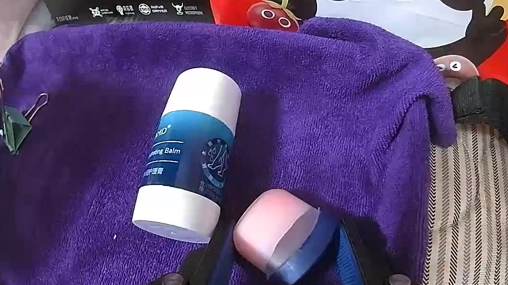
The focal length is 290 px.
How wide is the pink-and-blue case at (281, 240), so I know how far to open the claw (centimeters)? About 3.5 centimeters.
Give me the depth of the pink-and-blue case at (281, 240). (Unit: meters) About 0.105 meters.
